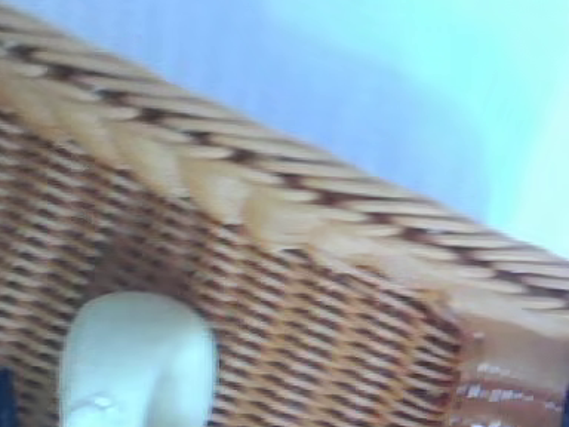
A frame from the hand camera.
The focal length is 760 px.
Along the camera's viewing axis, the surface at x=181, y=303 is 269 mm out.
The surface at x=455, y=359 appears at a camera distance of 277 mm.
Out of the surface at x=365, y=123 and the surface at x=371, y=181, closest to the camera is the surface at x=371, y=181.
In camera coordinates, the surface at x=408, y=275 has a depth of 234 mm.
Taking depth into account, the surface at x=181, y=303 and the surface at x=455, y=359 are 102 mm apart.
